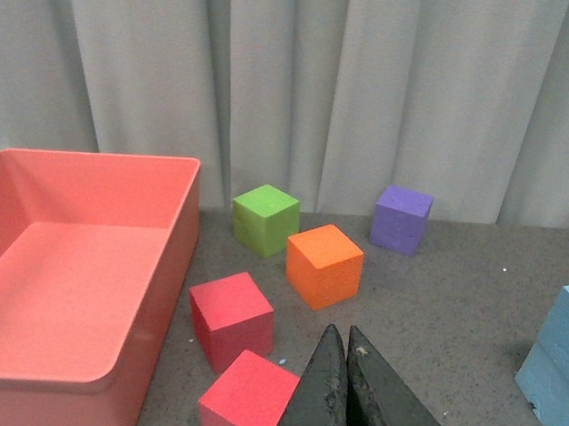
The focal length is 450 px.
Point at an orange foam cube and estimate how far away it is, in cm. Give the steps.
Pixel: (323, 261)
Edge pixels: (313, 229), (337, 302)
Apparent span = √((337 - 313)² + (302 - 229)²) = 77 px
Real span ≈ 8.5 cm
Depth = focal length · real span / apparent span = 450 · 8.5 / 77 = 49.7 cm
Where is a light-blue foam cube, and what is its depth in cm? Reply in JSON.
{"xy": [568, 411], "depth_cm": 35.4}
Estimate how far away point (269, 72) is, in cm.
52.9
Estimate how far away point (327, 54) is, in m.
0.541
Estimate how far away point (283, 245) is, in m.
0.571
